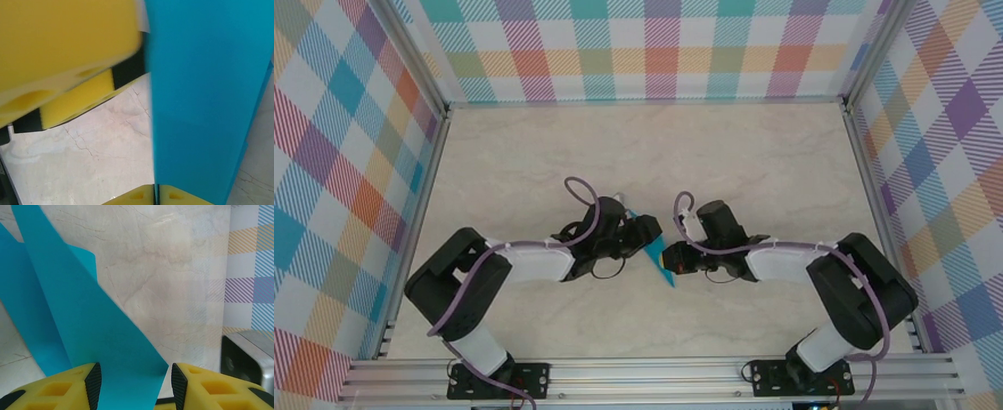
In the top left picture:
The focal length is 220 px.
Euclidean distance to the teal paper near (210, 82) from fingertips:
5.9 centimeters
